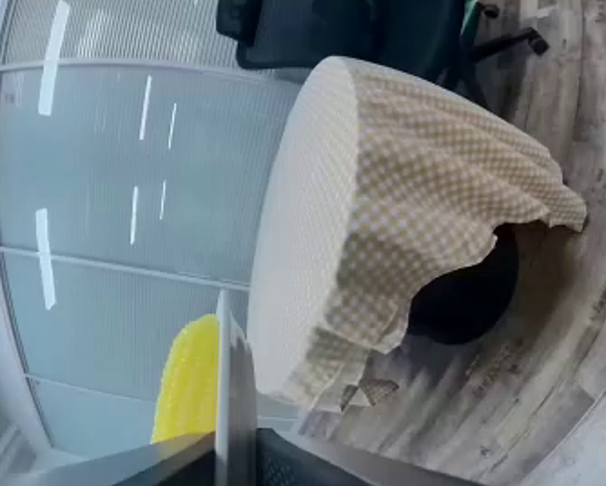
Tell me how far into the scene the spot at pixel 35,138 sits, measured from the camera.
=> 1030 mm.
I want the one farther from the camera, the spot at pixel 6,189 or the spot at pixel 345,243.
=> The spot at pixel 6,189.
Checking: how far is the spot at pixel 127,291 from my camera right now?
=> 1360 mm.
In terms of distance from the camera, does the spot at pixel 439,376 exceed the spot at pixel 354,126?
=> Yes.
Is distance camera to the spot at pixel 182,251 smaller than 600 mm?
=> No.
